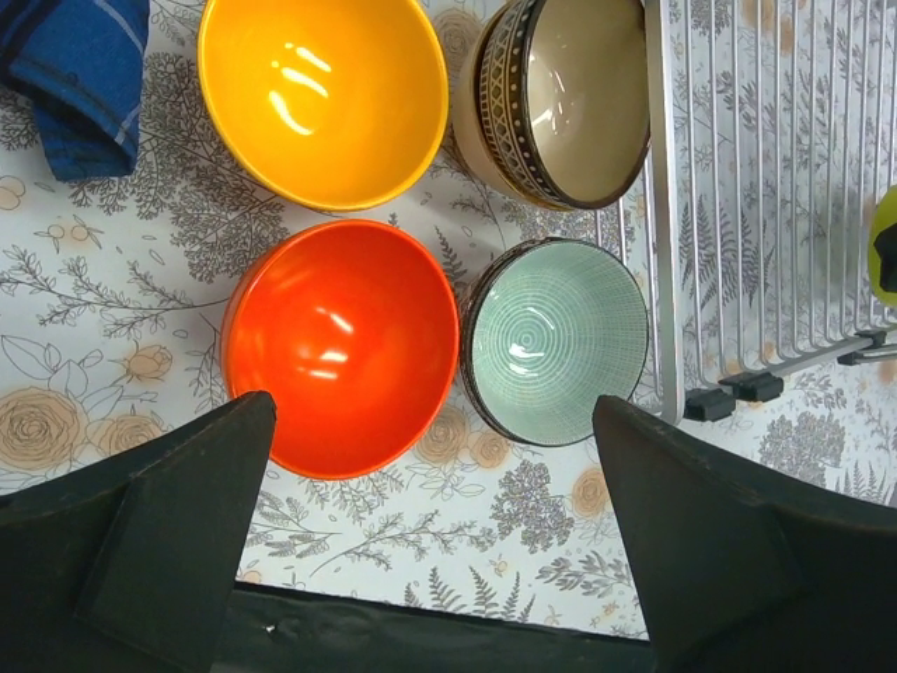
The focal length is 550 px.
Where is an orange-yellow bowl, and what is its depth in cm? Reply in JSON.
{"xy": [325, 91], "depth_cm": 26.6}
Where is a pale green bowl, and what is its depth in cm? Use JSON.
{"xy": [558, 340], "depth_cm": 32.2}
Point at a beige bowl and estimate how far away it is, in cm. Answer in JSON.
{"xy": [565, 118], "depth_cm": 31.2}
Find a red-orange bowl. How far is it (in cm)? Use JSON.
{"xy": [341, 321], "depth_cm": 26.4}
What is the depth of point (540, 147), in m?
0.313
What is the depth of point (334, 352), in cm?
26.4
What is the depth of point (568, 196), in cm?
26.7
